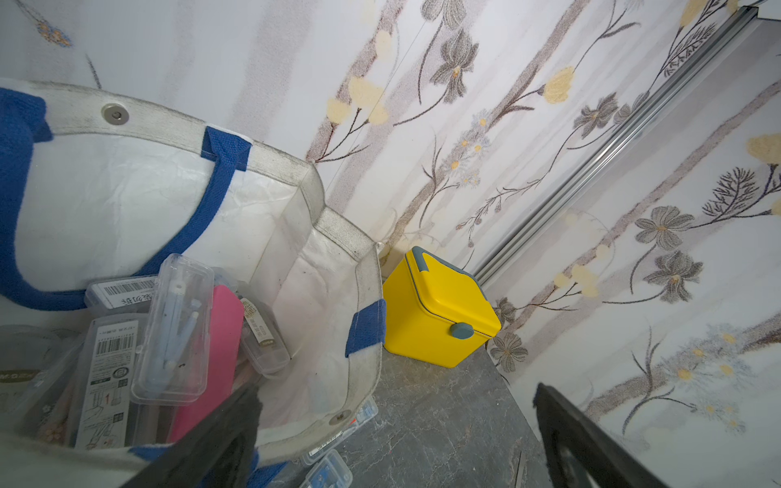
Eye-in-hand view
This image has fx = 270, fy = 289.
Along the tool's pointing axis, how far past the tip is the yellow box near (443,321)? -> Something like 311 millimeters.
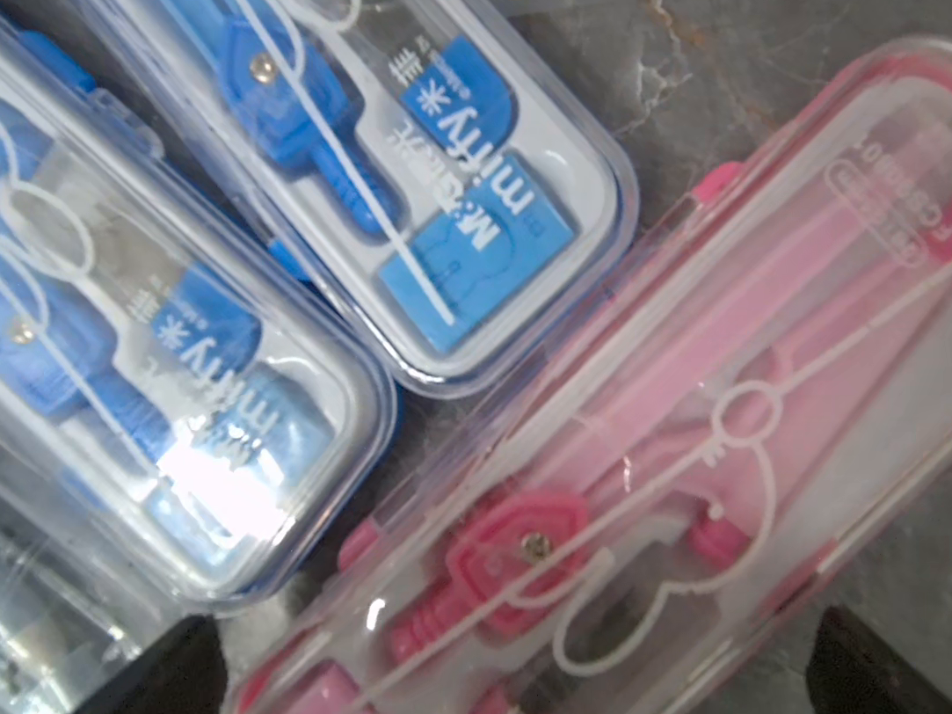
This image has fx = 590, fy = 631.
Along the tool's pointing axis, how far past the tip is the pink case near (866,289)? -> Something like 19 millimeters.
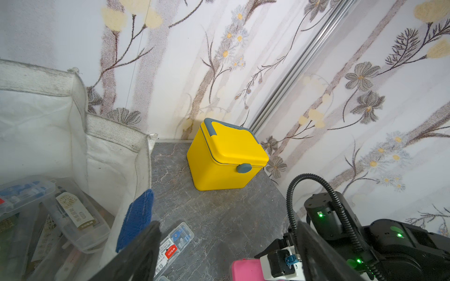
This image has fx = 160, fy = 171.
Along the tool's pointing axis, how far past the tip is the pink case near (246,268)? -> Something like 98 millimeters.
